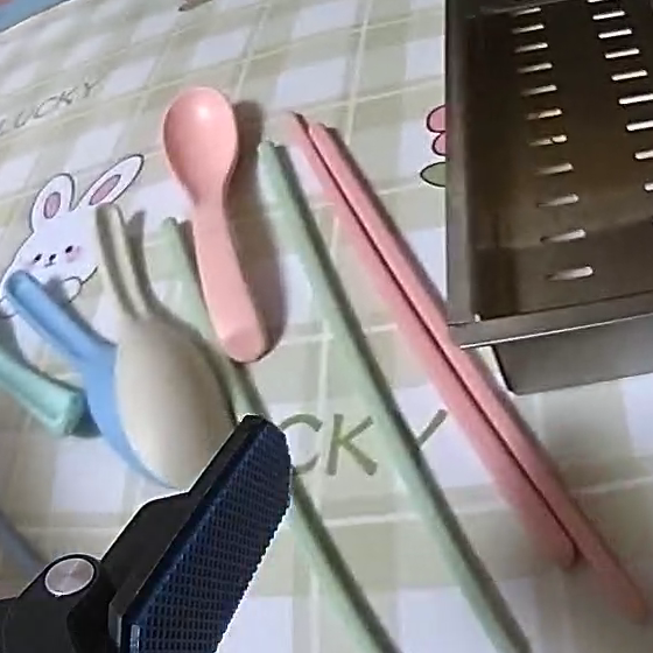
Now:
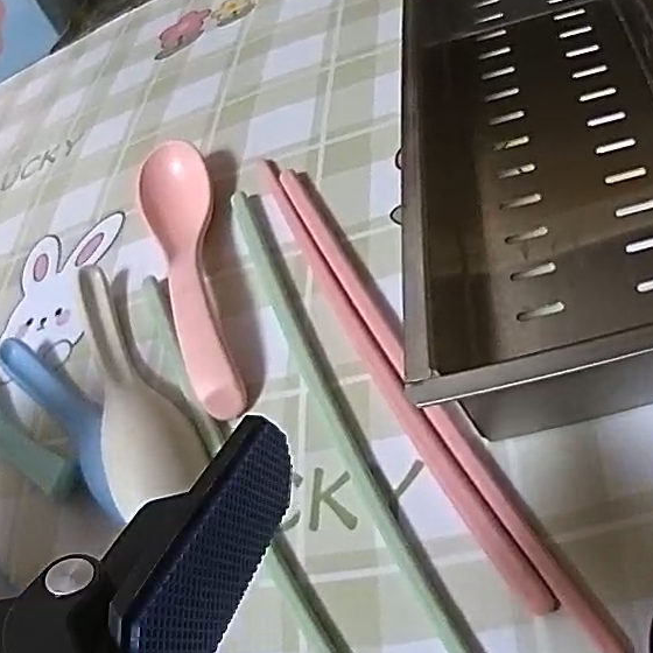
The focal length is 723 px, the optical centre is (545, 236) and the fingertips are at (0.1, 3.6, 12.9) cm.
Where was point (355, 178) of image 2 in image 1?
[385, 136]
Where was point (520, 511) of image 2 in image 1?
[544, 462]
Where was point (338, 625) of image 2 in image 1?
[352, 569]
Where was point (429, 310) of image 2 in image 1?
[469, 257]
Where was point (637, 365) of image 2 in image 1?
out of view
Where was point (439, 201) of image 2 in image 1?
[475, 159]
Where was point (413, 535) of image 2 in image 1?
[434, 482]
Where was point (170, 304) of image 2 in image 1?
[193, 244]
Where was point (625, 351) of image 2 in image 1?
out of view
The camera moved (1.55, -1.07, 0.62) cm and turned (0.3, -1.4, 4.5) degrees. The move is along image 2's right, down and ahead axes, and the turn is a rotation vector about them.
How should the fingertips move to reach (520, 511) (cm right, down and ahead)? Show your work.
Match in image 1: (544, 462)
Lens distortion: large, but it mostly cancels out here
Corrected for the turn = (544, 462) rotated by (-0.3, 1.4, -4.5) degrees = (580, 465)
Parallax in x = 580 − 520 = 60 px
Pixels from centre = 580 − 545 = 35 px
Depth = (focal length × move right − pixels from centre × move ahead) ÷ parallax = (723 × 1.55 − 35 × 0.62) ÷ 60 = (1120.65 − 21.7) ÷ 60 = 1098.95 ÷ 60 = 18.3 cm
Right of the camera ≈ -0.7 cm
Down from the camera ≈ 7.3 cm
Offset = (right, down, depth) − fingertips = (-0.7, 7.3, 18.3) − (0.1, 3.6, 12.9) = (-0.8, 3.7, 5.4) cm
If I closed now, would that point be between the fingertips? no
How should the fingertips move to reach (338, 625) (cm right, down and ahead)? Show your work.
Match in image 1: (352, 569)
Lens distortion: too large to triangulate
Estimated depth ≈ 16.7 cm
Right of the camera ≈ -5.5 cm
Down from the camera ≈ 10.4 cm
Offset = (right, down, depth) − fingertips = (-5.5, 10.4, 16.7) − (0.1, 3.6, 12.9) = (-5.6, 6.8, 3.8) cm
If I closed now, would that point be between the fingertips? no
